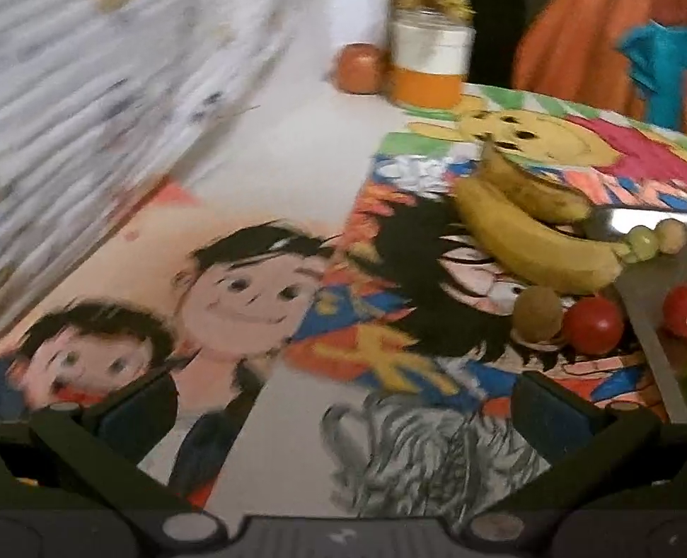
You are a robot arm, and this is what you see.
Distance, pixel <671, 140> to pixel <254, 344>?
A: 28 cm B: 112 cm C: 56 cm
C
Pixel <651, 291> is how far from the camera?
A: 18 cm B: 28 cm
B
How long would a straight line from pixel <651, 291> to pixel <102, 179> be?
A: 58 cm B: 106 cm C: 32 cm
C
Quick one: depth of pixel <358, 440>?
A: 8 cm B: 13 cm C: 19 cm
C
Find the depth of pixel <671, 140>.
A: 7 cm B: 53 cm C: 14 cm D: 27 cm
B
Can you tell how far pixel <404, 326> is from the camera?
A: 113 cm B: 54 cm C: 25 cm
C
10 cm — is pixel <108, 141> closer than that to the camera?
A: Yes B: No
B
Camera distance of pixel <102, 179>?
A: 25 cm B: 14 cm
A
